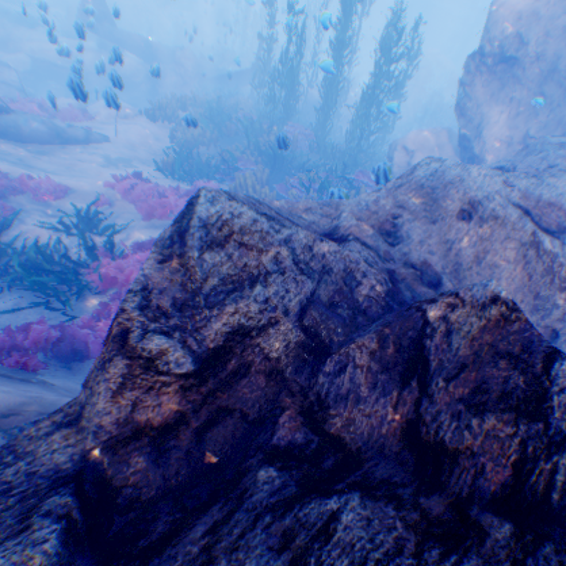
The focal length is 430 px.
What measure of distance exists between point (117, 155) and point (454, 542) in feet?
55.4

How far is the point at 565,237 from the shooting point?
5627 mm

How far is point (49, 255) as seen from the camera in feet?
31.4

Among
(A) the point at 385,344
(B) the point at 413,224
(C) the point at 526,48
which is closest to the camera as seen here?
(A) the point at 385,344

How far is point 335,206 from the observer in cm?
598

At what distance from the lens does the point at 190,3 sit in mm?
48581

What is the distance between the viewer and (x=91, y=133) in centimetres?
1688

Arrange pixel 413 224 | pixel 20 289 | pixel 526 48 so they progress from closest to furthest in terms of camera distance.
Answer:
pixel 413 224, pixel 20 289, pixel 526 48

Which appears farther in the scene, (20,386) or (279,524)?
(20,386)

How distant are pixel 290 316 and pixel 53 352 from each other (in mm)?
5146

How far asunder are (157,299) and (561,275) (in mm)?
5046

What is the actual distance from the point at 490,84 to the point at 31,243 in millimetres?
14268

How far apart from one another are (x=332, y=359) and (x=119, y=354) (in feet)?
5.57

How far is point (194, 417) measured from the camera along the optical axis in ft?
11.5

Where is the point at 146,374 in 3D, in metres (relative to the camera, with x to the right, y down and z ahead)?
(-1.00, 0.70, 3.25)

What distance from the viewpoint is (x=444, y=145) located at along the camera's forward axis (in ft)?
51.9

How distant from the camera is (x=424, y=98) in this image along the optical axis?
3211cm

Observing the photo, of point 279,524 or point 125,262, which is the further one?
point 125,262

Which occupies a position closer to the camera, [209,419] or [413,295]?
[209,419]

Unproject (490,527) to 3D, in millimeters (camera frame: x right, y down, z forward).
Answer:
(1156, 1358, 2178)

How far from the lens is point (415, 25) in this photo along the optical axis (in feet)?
64.0

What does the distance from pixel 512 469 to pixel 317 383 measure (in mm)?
1713

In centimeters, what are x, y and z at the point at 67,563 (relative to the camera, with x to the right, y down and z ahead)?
(-126, 166, 247)
